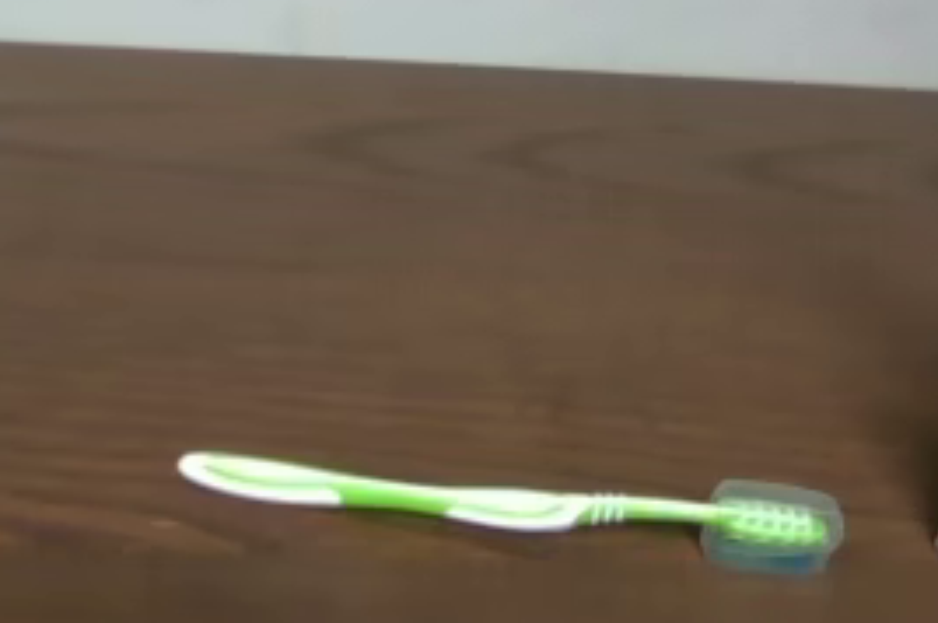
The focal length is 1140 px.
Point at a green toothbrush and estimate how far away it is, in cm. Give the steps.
Location: (775, 523)
Edge pixels: (234, 496), (842, 531)
Apparent span = √((842 - 234)² + (531 - 496)²) = 609 px
Actual span ≈ 17.6 cm
Depth = focal length × actual span / apparent span = 1140 × 17.6 / 609 = 32.9 cm
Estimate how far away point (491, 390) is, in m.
0.39
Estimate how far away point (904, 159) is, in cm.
56.0
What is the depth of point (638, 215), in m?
0.50
